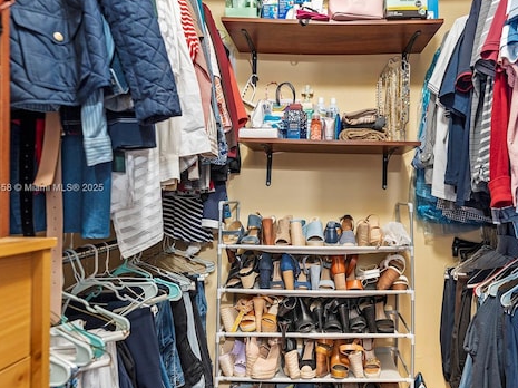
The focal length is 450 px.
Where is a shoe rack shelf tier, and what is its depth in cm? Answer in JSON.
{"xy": [383, 341], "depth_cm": 201.6}
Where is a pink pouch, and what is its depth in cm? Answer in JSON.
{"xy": [355, 5], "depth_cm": 178.3}
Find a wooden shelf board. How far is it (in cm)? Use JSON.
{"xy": [331, 35], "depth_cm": 188.9}
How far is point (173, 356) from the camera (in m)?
1.551
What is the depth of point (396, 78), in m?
1.906
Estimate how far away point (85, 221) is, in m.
1.164
